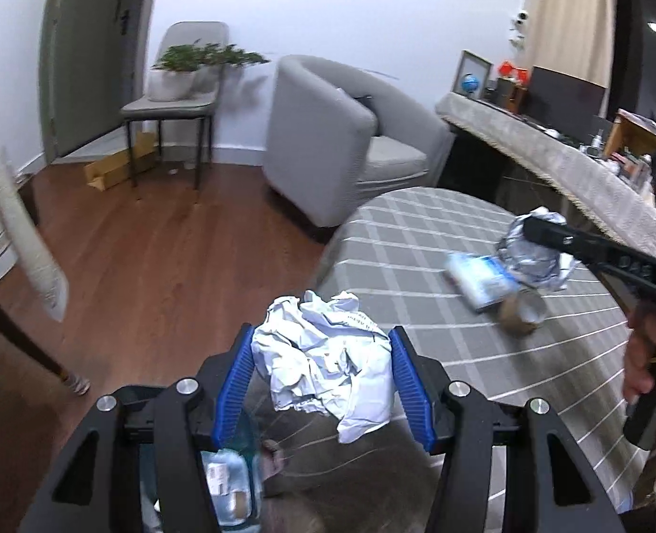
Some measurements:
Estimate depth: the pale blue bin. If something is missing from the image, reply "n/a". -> ~43.4 cm.
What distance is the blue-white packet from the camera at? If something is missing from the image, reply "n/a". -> ~22.3 cm.
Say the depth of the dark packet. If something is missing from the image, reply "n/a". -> n/a
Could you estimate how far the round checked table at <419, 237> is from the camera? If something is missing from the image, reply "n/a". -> ~29.4 cm.
